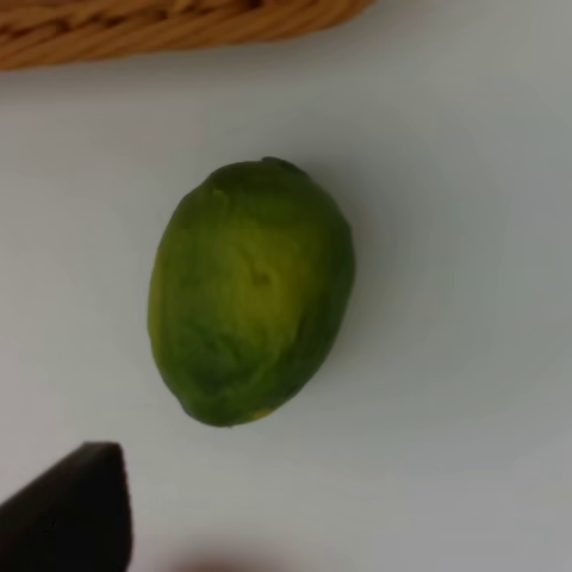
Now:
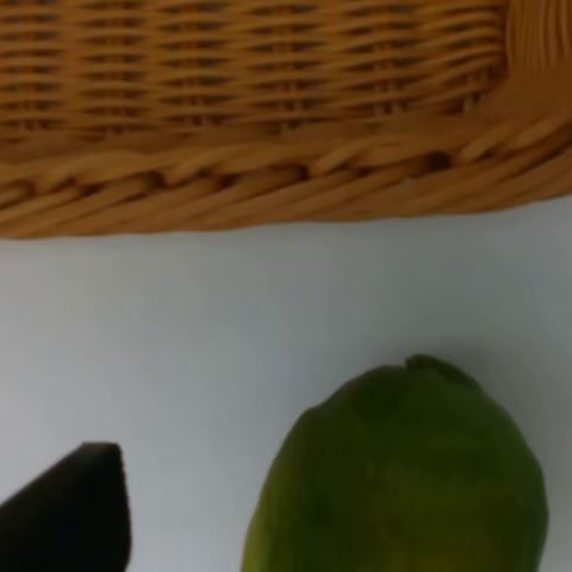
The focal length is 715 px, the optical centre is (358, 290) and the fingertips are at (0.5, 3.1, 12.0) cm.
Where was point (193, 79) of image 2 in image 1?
out of view
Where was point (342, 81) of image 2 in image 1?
out of view
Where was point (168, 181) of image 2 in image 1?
[71, 25]
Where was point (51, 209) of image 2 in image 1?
out of view
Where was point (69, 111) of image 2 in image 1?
out of view
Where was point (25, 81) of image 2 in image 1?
out of view
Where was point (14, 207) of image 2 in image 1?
out of view
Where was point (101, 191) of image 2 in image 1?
[26, 34]
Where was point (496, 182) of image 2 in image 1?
[291, 15]
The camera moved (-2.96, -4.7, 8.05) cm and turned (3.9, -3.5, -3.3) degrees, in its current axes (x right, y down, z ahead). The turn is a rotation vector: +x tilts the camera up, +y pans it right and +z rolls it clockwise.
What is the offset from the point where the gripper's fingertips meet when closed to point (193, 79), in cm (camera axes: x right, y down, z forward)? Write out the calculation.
Same point in image 1: out of view, so can't triangulate
Depth by eye ≈ 20.3 cm
Right of the camera = (x - centre x) · depth / focal length = (193 - 358) · 20.3 / 715 = -4.7 cm
Down from the camera = (y - centre y) · depth / focal length = (79 - 290) · 20.3 / 715 = -6.0 cm
Offset = (right, down, depth) - fingertips = (-4.7, -6.0, 20.3) - (0.5, 3.1, 12.0) = (-5.2, -9.1, 8.3) cm
If I closed now, would that point be between the fingertips? no
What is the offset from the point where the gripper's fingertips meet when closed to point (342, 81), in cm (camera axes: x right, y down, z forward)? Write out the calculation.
Same point in image 1: out of view, so can't triangulate
Depth by eye ≈ 20.0 cm
Right of the camera = (x - centre x) · depth / focal length = (342 - 358) · 20.0 / 715 = -0.4 cm
Down from the camera = (y - centre y) · depth / focal length = (81 - 290) · 20.0 / 715 = -5.8 cm
Offset = (right, down, depth) - fingertips = (-0.4, -5.8, 20.0) - (0.5, 3.1, 12.0) = (-0.9, -8.9, 8.0) cm
If I closed now, would that point be between the fingertips? no
